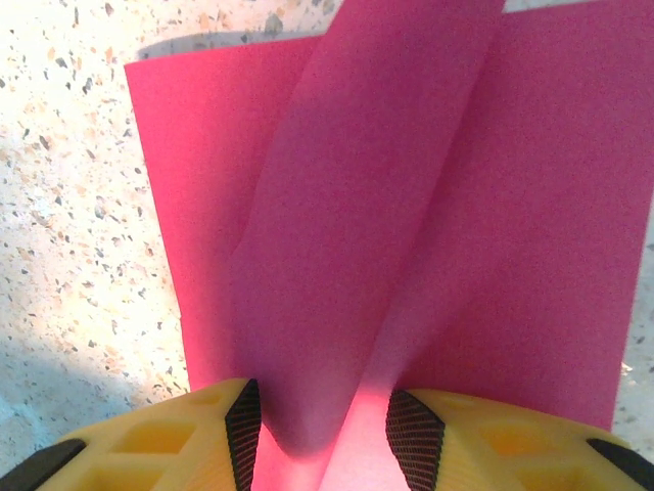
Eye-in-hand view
**is the camera less than 15 cm away from point <354, 193>**
yes

**depth from camera for point <619, 154>**
6.0 cm

**Point <296, 226> — depth?**
7.9 cm

**How far off is point <212, 337> from whoever took this picture?**
9.7 cm

**camera to point <370, 317> distance pls**
8.2 cm

**Find the depth of point <381, 73>.**
6.5 cm

**depth of point <144, 254>**
10.0 cm

